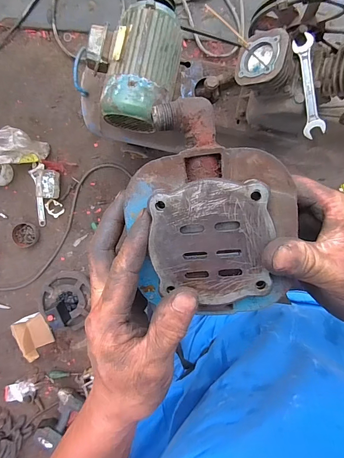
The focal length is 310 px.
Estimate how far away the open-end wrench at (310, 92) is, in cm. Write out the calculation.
Edges: (299, 39), (312, 139)
Real size across the line of sight ≈ 22.8 cm
Size in the image = √((312 - 299)² + (139 - 39)²) = 101 px
Depth = focal length × real size / size in the image = 310 × 22.8 / 101 = 70.0 cm
